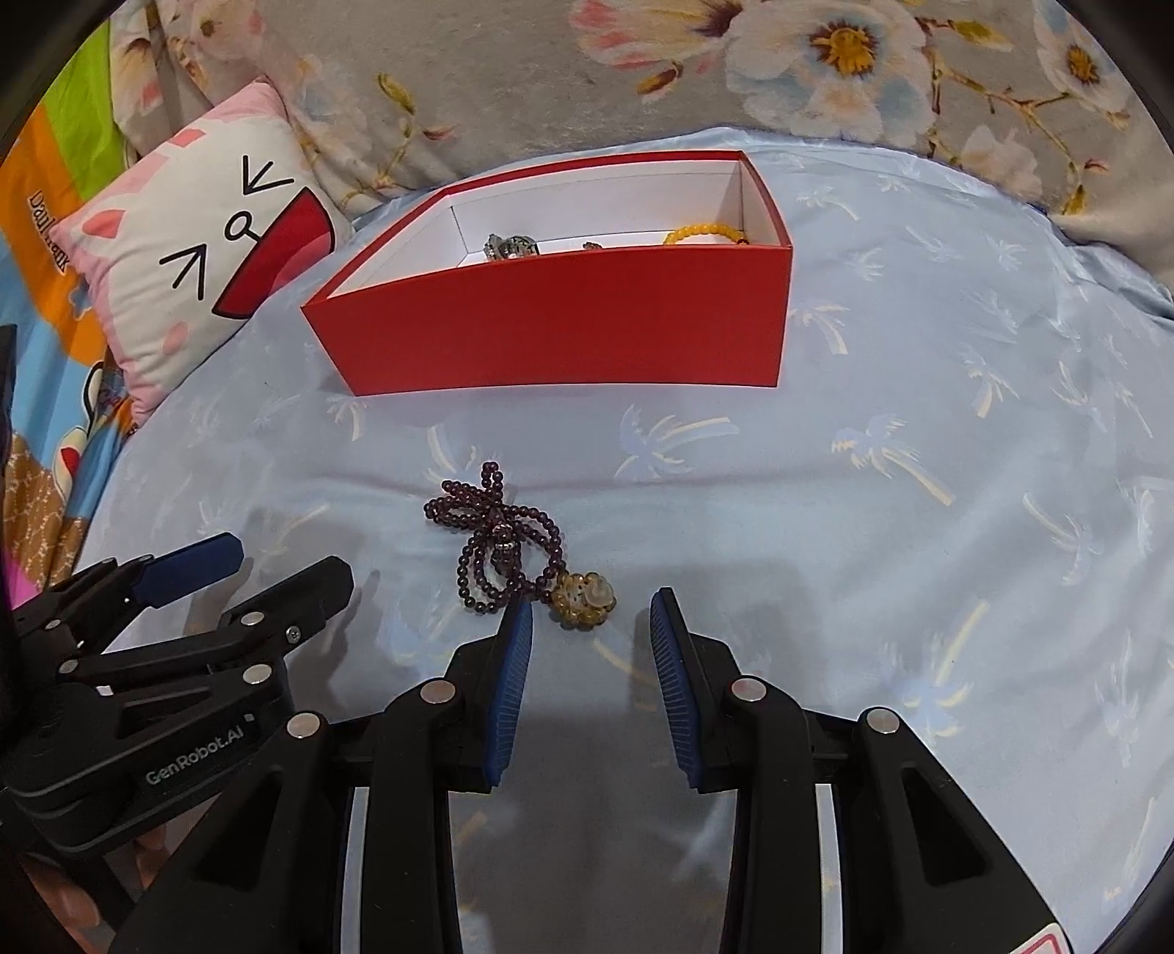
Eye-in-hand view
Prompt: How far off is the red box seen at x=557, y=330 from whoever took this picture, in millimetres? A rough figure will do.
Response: ~180mm

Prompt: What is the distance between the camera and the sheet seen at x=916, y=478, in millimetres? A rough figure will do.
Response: ~141mm

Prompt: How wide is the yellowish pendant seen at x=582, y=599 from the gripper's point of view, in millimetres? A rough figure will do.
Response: ~21mm

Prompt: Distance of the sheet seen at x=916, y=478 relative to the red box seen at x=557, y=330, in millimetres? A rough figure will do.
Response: ~156mm

